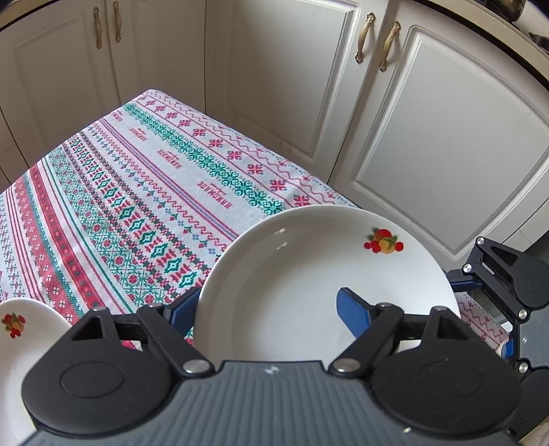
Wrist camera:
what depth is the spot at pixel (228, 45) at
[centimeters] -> 72 centimeters.
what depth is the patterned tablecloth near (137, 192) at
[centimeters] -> 21 centimeters.
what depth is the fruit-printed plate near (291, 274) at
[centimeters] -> 16 centimeters.
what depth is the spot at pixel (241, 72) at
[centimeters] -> 78 centimeters.
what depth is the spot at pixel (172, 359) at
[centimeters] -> 6 centimeters.
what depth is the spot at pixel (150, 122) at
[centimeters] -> 27 centimeters.
